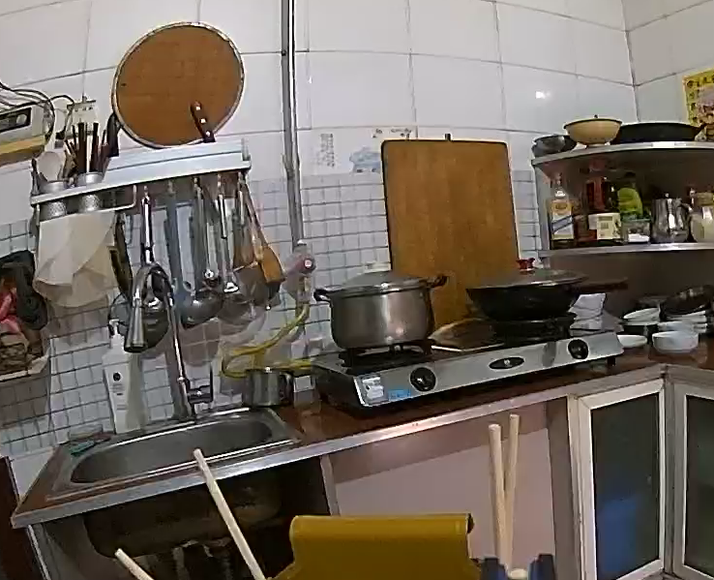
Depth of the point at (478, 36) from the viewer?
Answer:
1896 mm
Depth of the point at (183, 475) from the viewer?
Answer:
1005 mm
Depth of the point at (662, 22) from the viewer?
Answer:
1933 mm
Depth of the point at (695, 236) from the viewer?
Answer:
1646 mm
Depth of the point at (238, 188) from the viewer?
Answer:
1590 mm
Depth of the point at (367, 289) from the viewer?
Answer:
1353 mm
